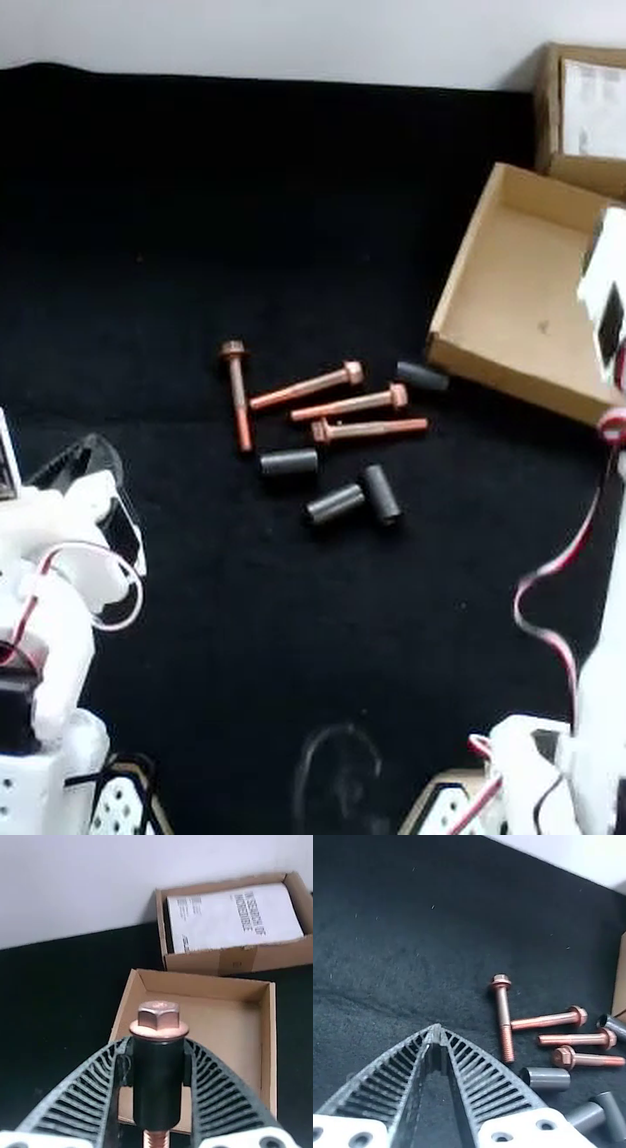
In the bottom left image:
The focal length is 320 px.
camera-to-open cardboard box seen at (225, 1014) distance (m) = 0.354
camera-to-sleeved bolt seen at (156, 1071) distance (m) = 0.118
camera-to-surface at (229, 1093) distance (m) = 0.095
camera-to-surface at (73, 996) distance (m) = 0.398
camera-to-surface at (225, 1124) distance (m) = 0.085
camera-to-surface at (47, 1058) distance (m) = 0.356
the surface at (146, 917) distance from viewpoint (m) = 0.446
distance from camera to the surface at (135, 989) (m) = 0.351
